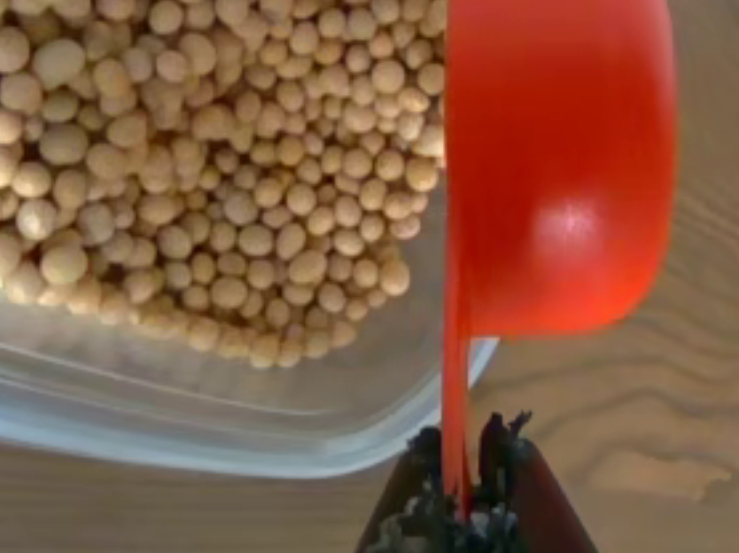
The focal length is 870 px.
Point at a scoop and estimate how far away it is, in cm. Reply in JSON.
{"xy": [556, 102], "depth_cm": 9.6}
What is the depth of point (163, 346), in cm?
16.3
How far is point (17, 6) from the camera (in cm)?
13.0
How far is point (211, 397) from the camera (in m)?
0.15
